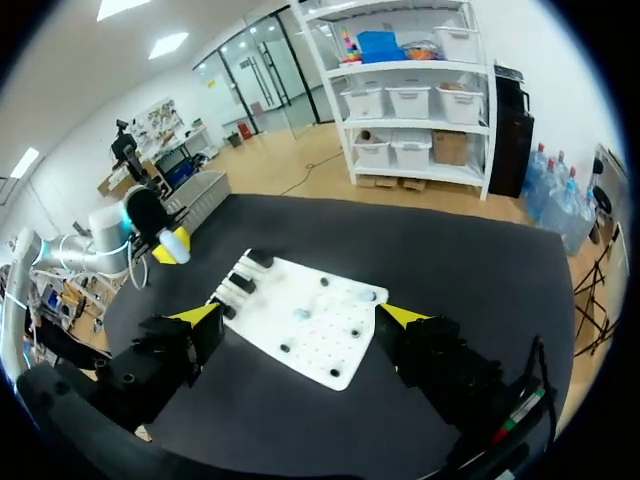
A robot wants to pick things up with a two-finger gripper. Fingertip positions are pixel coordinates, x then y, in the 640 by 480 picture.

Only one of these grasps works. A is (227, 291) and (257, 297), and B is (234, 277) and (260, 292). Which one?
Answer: B

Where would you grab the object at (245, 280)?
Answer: [[234, 299], [254, 272]]

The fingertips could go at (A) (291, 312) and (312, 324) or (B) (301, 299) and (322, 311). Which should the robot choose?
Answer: A

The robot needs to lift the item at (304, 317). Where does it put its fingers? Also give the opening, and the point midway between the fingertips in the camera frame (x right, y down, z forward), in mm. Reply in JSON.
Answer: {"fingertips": [[294, 328], [312, 305]], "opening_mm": 44, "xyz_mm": [-5, 122, 293]}

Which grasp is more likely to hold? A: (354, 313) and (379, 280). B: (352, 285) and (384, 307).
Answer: B

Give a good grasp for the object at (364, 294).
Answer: [[352, 287], [385, 303]]

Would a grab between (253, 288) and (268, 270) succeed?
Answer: No

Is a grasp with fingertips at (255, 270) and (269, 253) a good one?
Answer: Yes

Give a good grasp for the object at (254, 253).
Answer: [[250, 274], [272, 249]]

